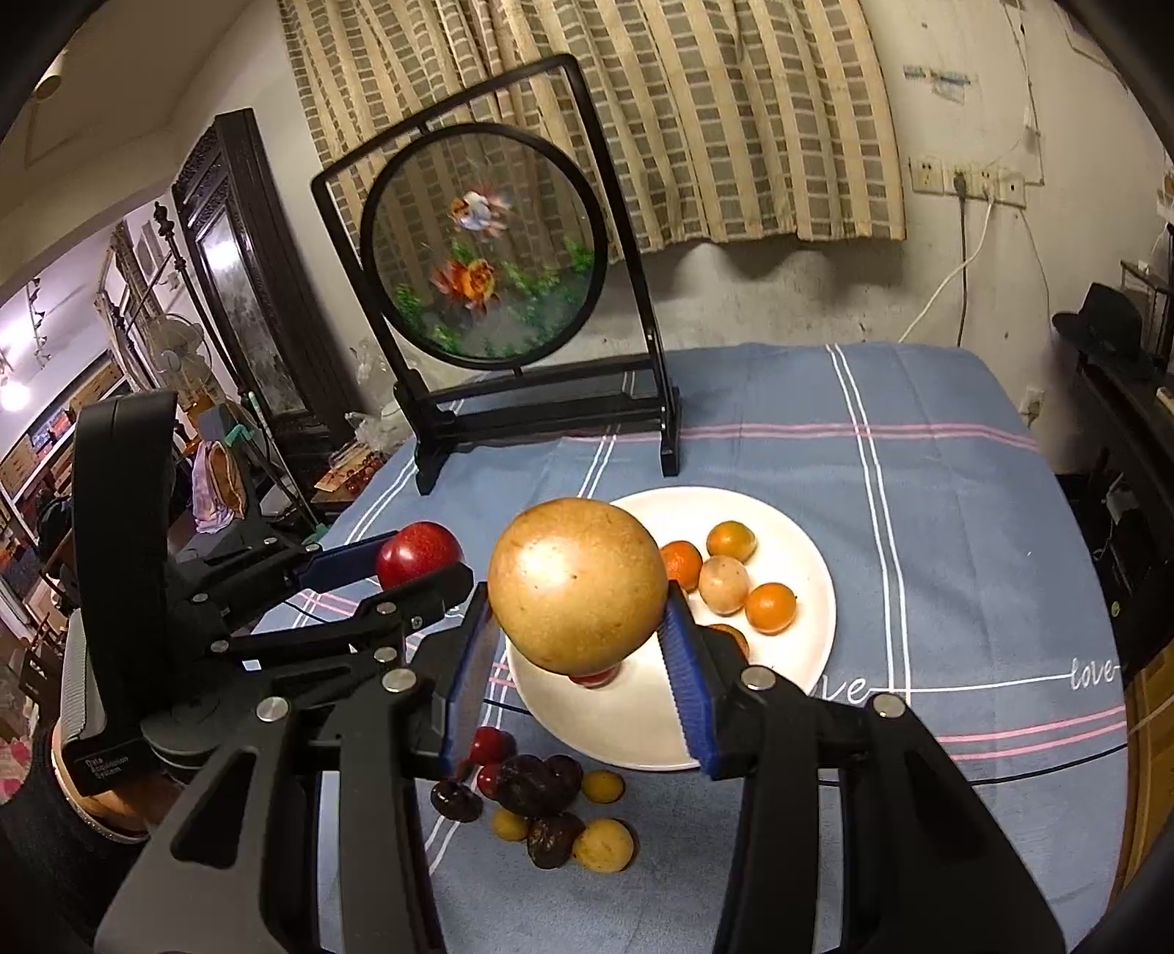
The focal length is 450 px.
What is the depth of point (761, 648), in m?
0.30
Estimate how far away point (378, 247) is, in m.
0.45
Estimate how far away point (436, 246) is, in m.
0.44
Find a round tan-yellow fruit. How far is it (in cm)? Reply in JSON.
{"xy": [605, 846], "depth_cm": 20.2}
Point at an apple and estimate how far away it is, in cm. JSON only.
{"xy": [422, 548], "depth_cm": 17.9}
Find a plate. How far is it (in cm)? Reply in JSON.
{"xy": [625, 723], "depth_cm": 28.6}
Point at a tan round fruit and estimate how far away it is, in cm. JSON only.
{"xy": [577, 571], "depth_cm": 9.8}
